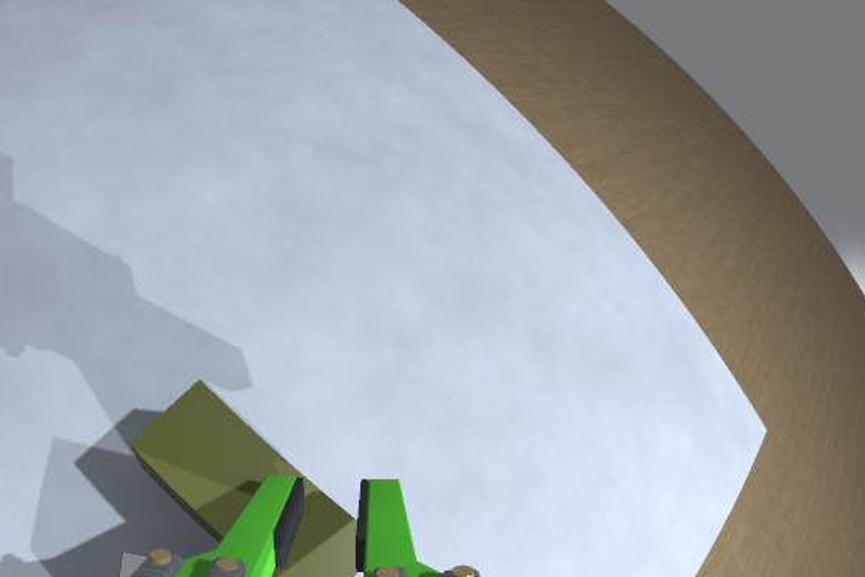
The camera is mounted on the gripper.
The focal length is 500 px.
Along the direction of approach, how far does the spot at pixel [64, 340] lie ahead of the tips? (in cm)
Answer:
Roughly 4.3 cm ahead of the tips.
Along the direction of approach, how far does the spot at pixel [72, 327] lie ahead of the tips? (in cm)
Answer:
Roughly 4.8 cm ahead of the tips.
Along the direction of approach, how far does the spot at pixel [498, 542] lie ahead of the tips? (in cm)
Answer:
Roughly 5.9 cm ahead of the tips.
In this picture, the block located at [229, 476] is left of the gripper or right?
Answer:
For the block located at [229, 476], it's left.
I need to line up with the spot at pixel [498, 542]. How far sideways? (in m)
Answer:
0.070 m to the right to line up with the spot at pixel [498, 542].
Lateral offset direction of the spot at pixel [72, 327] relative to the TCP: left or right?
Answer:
Should be left.
